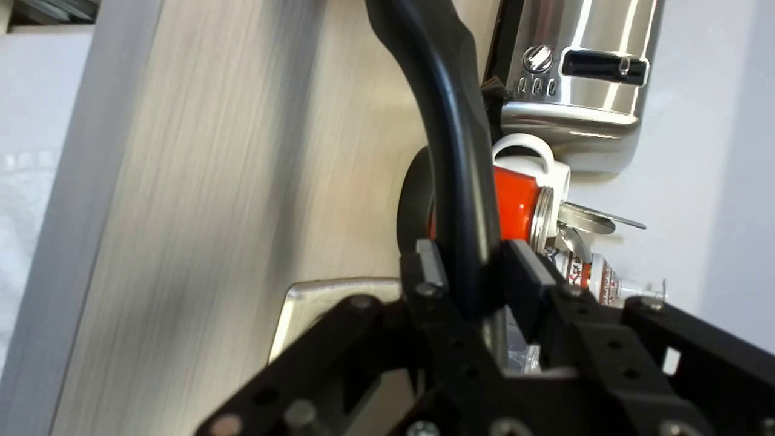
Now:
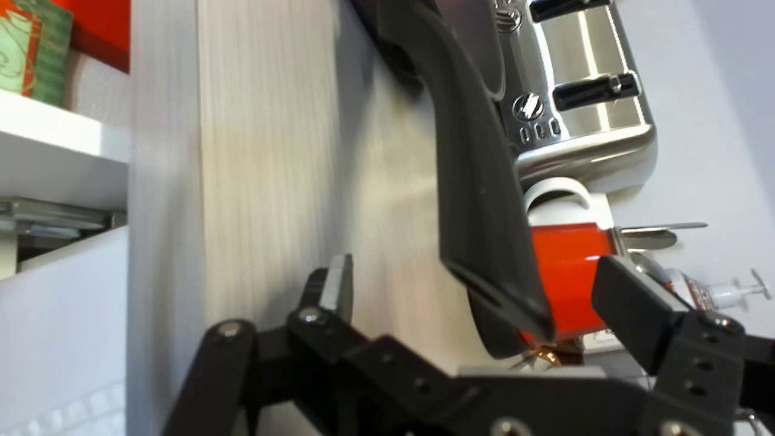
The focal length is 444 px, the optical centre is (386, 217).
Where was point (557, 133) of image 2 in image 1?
[551, 94]
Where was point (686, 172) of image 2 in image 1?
[659, 177]
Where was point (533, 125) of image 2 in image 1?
[534, 78]
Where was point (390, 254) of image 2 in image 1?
[333, 138]
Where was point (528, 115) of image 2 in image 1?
[533, 66]
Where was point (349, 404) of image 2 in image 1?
on the gripper
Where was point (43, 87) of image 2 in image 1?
out of view
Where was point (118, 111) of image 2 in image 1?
out of view
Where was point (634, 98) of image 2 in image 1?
[636, 87]
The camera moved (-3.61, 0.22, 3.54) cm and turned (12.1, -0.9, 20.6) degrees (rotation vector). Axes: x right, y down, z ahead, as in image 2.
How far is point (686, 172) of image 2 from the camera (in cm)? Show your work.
Same point in image 1: (659, 177)
Lens distortion: small
With the camera's turn undone = (659, 177) rotated by (-12.1, 0.9, -20.6) degrees = (648, 175)
Disparity in x = 648 - 686 = -38 px
Pixels from centre = 648 - 386 = 262 px
Depth = (focal length * move right - pixels from centre * move ahead) / disparity = (444 * (-3.61) - 262 * 3.54) / (-38) = (-1602.84 - 927.48) / (-38) = -2530.32 / (-38) = 66.6 cm
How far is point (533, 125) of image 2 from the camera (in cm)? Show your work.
Same point in image 1: (534, 78)
Lens distortion: small
With the camera's turn undone = (534, 78) rotated by (-12.1, 0.9, -20.6) degrees = (494, 132)
Disparity in x = 494 - 533 = -39 px
Pixels from centre = 494 - 386 = 108 px
Depth = (focal length * move right - pixels from centre * move ahead) / disparity = (444 * (-3.61) - 108 * 3.54) / (-39) = (-1602.84 - 382.32) / (-39) = -1985.16 / (-39) = 50.9 cm
